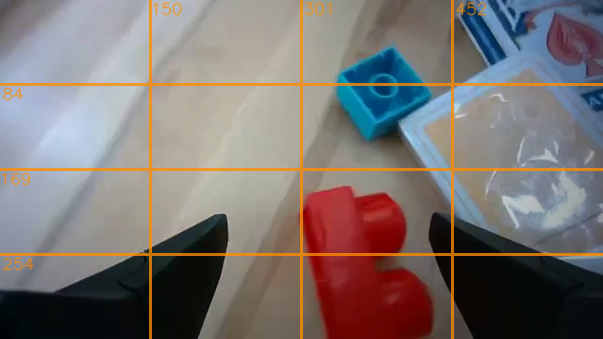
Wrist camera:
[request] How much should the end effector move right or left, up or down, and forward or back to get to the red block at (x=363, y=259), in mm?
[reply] 12 mm to the right; 13 mm down; 2 mm back.
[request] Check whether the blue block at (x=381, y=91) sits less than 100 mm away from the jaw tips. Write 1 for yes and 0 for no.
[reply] 1
